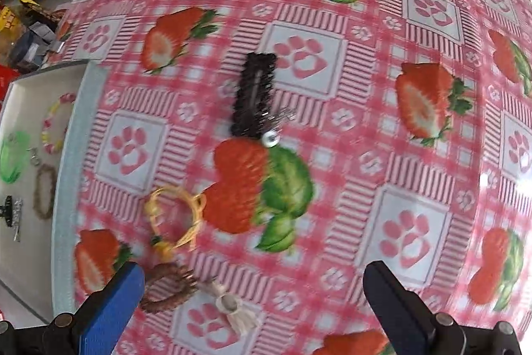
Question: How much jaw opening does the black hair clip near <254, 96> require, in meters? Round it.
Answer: around 0.03 meters

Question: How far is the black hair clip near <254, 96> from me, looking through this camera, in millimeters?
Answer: around 200 millimeters

